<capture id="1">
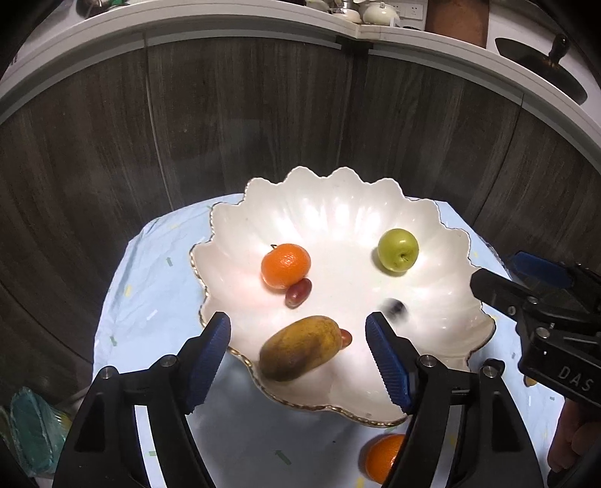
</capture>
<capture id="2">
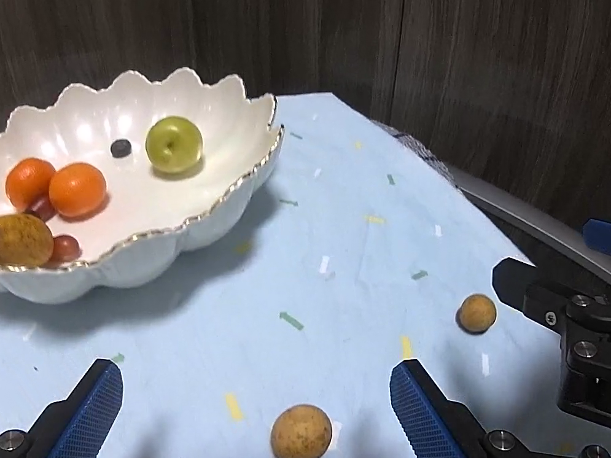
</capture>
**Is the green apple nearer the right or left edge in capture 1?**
right

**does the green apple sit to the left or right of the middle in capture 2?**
left

